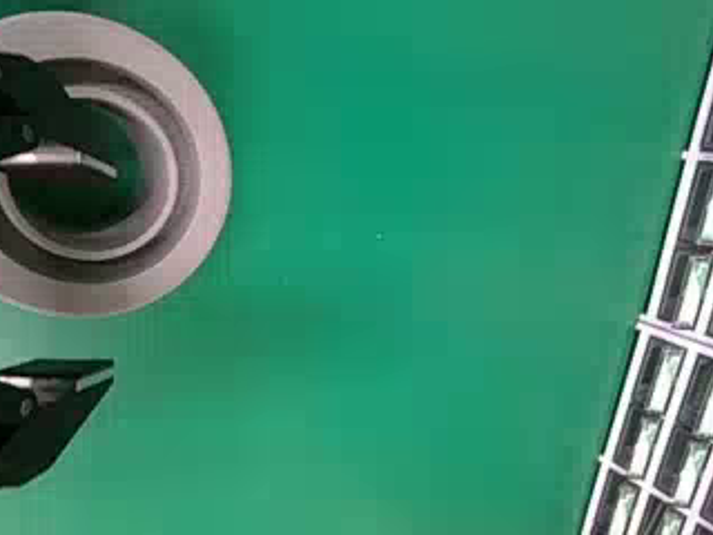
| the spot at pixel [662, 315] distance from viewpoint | 48.8 centimeters |
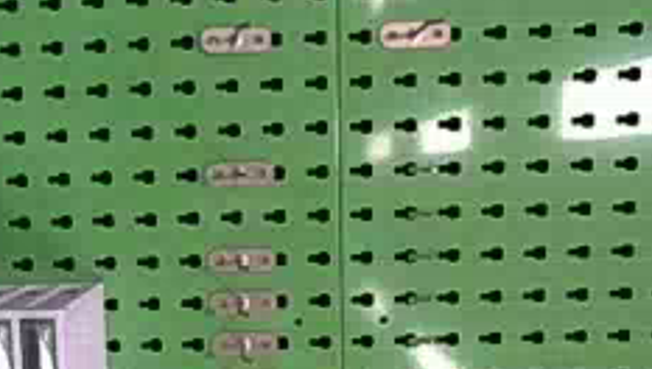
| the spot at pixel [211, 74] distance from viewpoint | 68.8 centimeters |
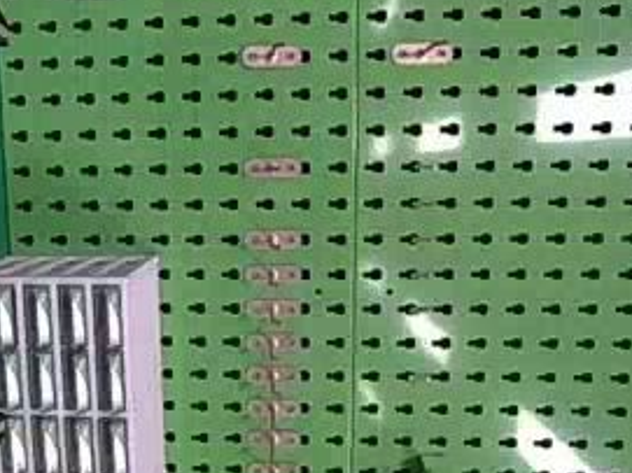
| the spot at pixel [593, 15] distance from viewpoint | 69.9 centimeters |
